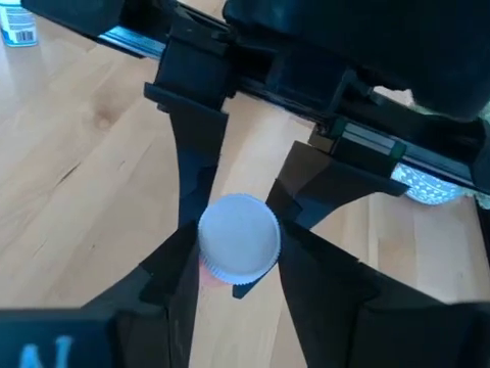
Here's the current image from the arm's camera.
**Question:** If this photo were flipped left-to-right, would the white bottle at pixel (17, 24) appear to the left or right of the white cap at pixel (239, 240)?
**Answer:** right

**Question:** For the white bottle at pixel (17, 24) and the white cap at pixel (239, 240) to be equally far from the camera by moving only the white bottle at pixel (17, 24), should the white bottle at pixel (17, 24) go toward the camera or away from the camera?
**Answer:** toward the camera

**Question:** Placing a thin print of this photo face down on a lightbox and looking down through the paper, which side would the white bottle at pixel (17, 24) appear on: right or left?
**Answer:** right

